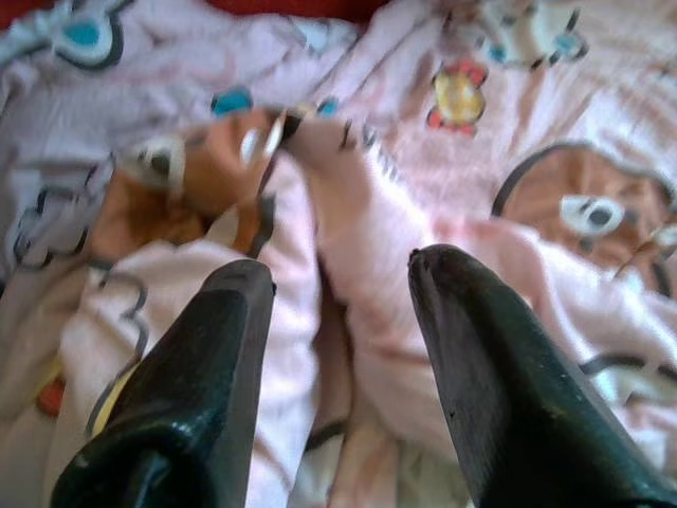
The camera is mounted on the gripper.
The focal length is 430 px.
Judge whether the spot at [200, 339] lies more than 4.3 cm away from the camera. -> Yes.
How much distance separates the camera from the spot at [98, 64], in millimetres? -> Roughly 344 mm.
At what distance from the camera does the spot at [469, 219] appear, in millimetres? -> Somewhere near 357 mm.
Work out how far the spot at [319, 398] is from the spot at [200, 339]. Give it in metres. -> Roughly 0.224 m.
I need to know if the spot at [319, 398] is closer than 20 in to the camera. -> Yes.
